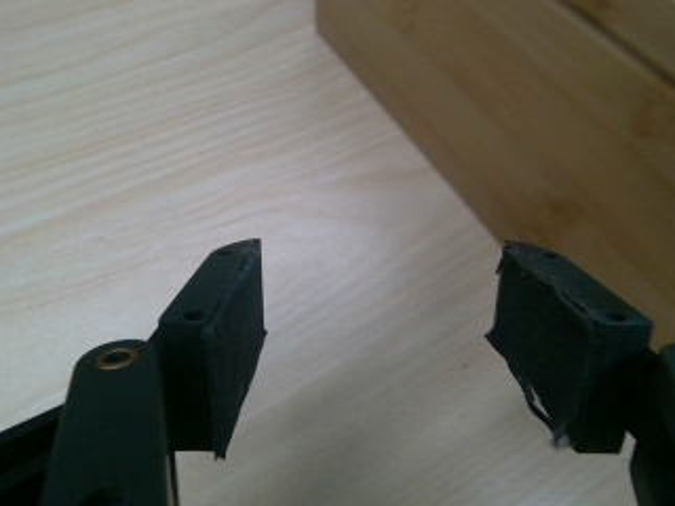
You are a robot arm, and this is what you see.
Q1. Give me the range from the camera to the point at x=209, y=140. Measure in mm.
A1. Estimated at 173 mm.

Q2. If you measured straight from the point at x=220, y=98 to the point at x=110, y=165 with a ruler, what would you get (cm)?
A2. About 5.0 cm, straight-line.

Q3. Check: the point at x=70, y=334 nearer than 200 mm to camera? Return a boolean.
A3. true

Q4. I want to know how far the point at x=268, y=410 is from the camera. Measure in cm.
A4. 12.5 cm, roughly.

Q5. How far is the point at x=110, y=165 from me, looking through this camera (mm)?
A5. I'd estimate 166 mm.

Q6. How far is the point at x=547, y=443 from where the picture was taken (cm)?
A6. About 12.2 cm from the camera.

